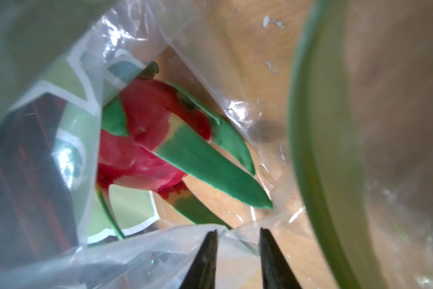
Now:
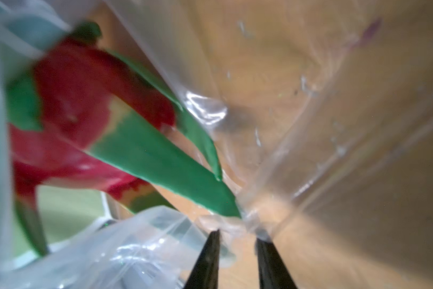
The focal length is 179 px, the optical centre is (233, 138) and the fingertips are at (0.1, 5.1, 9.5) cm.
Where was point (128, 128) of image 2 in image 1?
[182, 135]
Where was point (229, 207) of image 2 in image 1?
[262, 201]
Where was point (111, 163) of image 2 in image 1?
[170, 162]
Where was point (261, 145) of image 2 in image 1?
[287, 151]
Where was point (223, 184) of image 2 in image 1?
[256, 182]
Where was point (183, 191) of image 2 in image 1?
[222, 186]
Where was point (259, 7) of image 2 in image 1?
[283, 51]
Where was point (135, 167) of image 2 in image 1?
[186, 165]
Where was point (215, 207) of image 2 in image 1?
[248, 203]
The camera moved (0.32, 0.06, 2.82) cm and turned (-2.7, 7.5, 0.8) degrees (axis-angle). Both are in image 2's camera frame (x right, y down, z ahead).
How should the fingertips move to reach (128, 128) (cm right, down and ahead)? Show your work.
Same point in image 1: (182, 135)
Lens distortion: small
Corrected for the turn = (182, 135) rotated by (2.7, -7.5, -0.8) degrees = (155, 127)
Parallax in x = 155 - 128 = 27 px
Pixels from centre = 155 - 233 = -78 px
Depth = (focal length * move right - pixels from centre * move ahead) / parallax = (179 * 0.32 - (-78) * 2.82) / 27 = (57.28 - (-219.96)) / 27 = 277.24 / 27 = 10.3 cm
Right of the camera = (x - centre x) * depth / focal length = (128 - 233) * 10.3 / 179 = -6.0 cm
Down from the camera = (y - centre y) * depth / focal length = (128 - 138) * 10.3 / 179 = -0.6 cm
Offset = (right, down, depth) - fingertips = (-6.0, -0.6, 10.3) - (0.1, 5.1, 9.5) = (-6.1, -5.7, 0.8) cm
Is that point where the fingertips would close? no
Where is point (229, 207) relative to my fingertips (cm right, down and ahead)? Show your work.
Same point in image 1: (262, 201)
Lens distortion: small, but non-square pixels can throw off triangulation
Depth ~ 11.4 cm
Right of the camera ~ -0.2 cm
Down from the camera ~ 4.1 cm
Offset = (right, down, depth) - fingertips = (-0.2, 4.1, 11.4) - (0.1, 5.1, 9.5) = (-0.3, -1.0, 1.9) cm
Is that point where the fingertips would close? no
